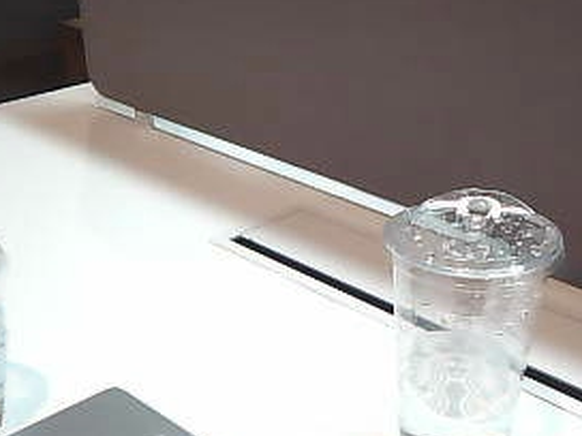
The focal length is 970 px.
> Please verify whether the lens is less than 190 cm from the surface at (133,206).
yes
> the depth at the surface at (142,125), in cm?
117.9 cm
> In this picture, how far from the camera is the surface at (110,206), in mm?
950 mm
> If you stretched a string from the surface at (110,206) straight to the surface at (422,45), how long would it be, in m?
0.339 m
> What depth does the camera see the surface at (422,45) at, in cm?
81.1 cm
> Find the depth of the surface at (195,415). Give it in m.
0.623 m
